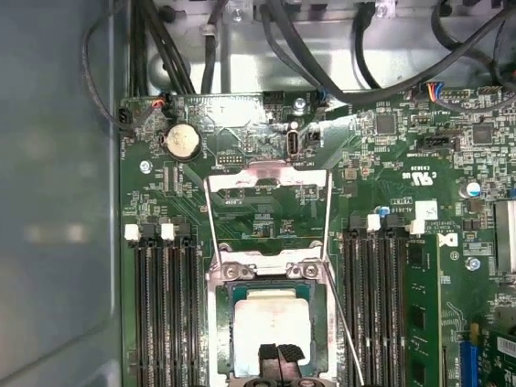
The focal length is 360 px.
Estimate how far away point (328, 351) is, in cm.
21.3
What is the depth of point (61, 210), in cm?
16.2
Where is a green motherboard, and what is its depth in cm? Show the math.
Position in the image: (384, 190)
Endpoints: (121, 254), (497, 261)
Size in pixels = √((497 - 121)² + (261 - 254)²) = 376 px
True size ≈ 22.5 cm
Depth = focal length · true size / size in pixels = 360 · 22.5 / 376 = 21.5 cm
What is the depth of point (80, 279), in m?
0.177
